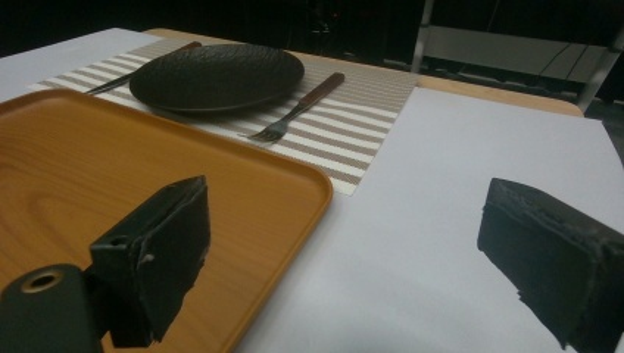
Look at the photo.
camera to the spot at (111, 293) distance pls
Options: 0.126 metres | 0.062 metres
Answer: 0.062 metres
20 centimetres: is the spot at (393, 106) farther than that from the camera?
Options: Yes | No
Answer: Yes
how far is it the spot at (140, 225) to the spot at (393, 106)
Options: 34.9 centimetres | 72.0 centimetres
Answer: 34.9 centimetres
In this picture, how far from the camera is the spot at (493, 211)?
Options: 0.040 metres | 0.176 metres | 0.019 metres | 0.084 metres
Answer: 0.084 metres
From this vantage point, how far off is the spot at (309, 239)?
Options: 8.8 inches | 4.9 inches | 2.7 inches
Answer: 8.8 inches
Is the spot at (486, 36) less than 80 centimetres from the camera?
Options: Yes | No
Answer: No
